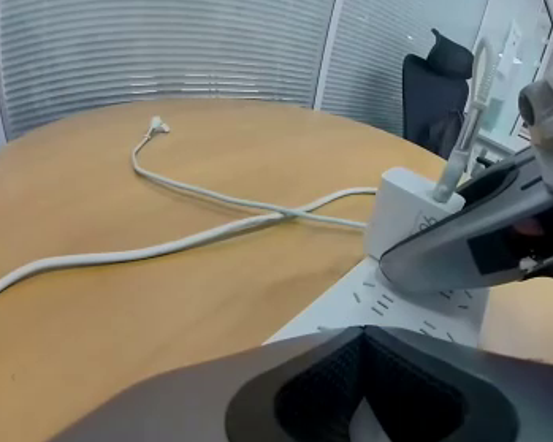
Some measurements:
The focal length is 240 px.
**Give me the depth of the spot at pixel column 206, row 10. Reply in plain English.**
Looking through the camera, the spot at pixel column 206, row 10 is about 59.1 cm away.

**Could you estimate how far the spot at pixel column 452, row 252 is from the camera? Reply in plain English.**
The distance from the camera to the spot at pixel column 452, row 252 is 8.5 cm.

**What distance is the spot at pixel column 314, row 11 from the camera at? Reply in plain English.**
The range from the camera to the spot at pixel column 314, row 11 is 67.5 cm.

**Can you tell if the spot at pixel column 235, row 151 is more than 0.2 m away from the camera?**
yes

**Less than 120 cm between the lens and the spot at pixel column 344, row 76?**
yes

